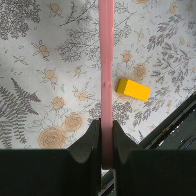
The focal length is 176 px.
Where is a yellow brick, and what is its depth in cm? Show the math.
Location: (133, 89)
Opposite edges: (117, 84), (149, 94)
Apparent span = √((149 - 117)² + (94 - 84)²) = 34 px
Actual span ≈ 5.8 cm
Distance from the camera = focal length × actual span / apparent span = 176 × 5.8 / 34 = 30.0 cm
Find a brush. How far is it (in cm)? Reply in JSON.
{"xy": [106, 61], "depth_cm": 11.7}
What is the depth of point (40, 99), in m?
0.255
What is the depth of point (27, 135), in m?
0.253
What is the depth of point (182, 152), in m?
0.034
